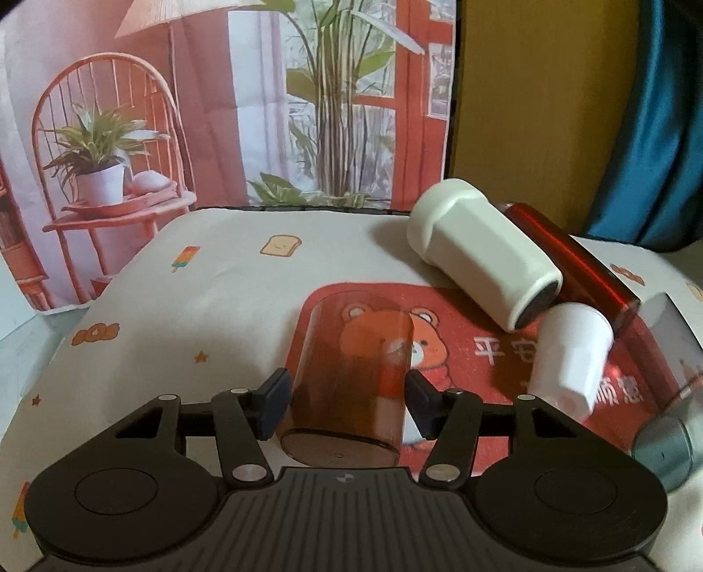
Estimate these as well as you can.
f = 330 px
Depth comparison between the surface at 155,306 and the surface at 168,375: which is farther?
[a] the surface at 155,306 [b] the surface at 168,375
[a] the surface at 155,306
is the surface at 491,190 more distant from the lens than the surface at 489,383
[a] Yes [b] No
[a] Yes
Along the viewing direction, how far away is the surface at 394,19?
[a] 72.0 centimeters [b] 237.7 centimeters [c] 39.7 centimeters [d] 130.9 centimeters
[c] 39.7 centimeters
